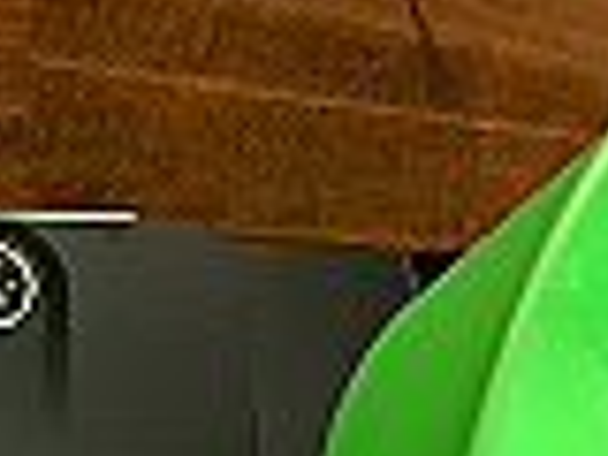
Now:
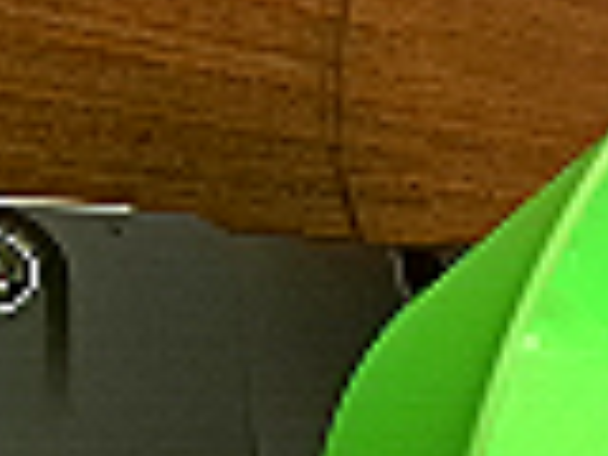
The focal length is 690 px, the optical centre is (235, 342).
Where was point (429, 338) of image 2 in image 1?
on the gripper
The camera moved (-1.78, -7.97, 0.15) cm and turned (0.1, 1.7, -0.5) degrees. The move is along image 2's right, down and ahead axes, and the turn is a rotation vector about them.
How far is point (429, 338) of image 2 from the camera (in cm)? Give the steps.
Match in image 1: it moves with the camera, so can't triangulate
Estimated depth: about 13.2 cm
